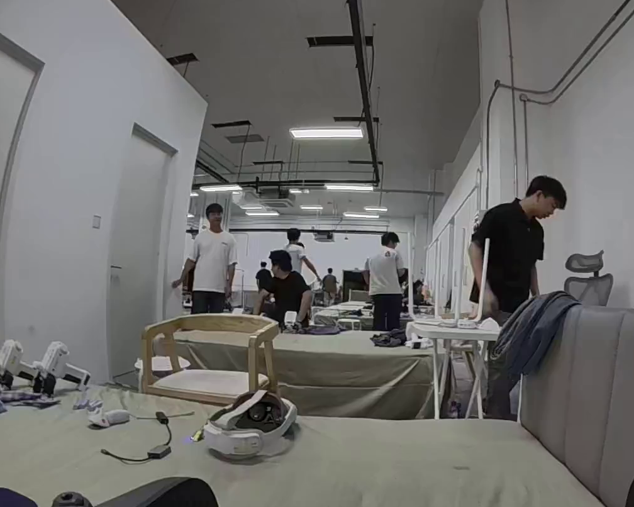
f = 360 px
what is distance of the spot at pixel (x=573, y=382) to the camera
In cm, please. 58.0 cm.
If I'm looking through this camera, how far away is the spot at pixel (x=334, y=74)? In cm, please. 632.9 cm.
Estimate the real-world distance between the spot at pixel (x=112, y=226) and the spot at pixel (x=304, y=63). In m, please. 4.626 m.
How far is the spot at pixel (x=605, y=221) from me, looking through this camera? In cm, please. 221.0 cm.
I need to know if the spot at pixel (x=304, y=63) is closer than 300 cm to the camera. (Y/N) N.
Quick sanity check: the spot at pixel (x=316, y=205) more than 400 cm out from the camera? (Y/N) Y.
